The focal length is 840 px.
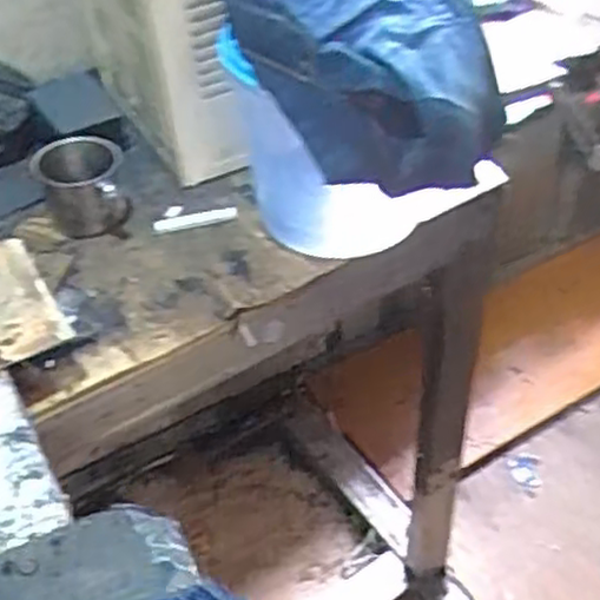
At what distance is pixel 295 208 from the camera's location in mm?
944

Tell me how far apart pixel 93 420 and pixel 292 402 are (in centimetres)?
89.7

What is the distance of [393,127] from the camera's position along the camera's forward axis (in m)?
0.651

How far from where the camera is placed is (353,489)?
151.1 centimetres

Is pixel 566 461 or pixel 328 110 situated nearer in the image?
pixel 328 110

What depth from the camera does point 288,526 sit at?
1.501 meters

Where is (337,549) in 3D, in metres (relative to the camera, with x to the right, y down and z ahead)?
(0.066, 0.437, 1.470)

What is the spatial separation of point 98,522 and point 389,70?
0.393 m

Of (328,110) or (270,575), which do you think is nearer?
(328,110)

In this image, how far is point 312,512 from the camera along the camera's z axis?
1517mm

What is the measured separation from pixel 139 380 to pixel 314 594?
81.4 cm

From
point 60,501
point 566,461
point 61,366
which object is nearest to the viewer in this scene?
point 60,501

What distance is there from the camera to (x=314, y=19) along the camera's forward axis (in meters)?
0.664

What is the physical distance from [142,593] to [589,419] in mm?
1336

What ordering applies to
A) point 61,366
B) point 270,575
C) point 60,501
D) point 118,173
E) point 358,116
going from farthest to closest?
1. point 270,575
2. point 118,173
3. point 61,366
4. point 358,116
5. point 60,501

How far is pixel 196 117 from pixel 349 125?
28.7 centimetres

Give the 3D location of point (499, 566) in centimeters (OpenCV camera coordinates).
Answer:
(35.3, 47.2, 148.3)

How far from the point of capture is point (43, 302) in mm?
709

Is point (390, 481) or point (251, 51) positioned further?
point (390, 481)

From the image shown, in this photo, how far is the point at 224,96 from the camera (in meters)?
0.825

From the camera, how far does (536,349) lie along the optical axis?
1.793 meters

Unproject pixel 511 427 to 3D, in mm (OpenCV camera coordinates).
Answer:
(422, 254, 1666)

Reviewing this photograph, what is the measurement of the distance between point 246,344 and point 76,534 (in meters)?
0.287
